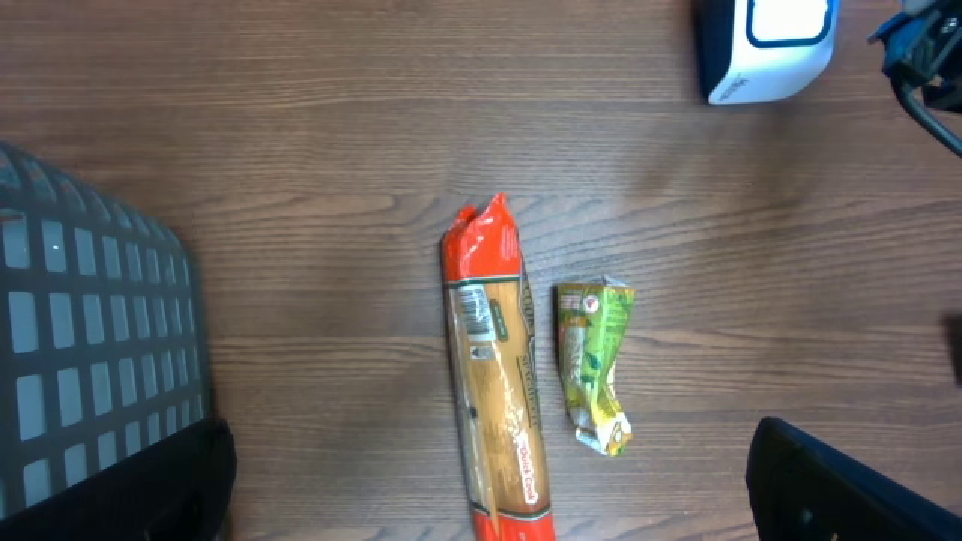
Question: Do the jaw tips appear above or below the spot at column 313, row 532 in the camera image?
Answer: Above.

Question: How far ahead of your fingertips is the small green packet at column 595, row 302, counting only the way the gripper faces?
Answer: 258 mm.

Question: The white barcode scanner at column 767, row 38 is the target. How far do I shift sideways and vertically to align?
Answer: 230 mm right, then 70 mm up.

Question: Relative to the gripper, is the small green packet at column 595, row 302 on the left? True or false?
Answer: False.

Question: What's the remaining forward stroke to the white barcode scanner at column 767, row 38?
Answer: 369 mm.

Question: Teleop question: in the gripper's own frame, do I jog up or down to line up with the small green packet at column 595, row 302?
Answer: Down.

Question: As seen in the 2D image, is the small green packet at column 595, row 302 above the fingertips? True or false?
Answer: True.

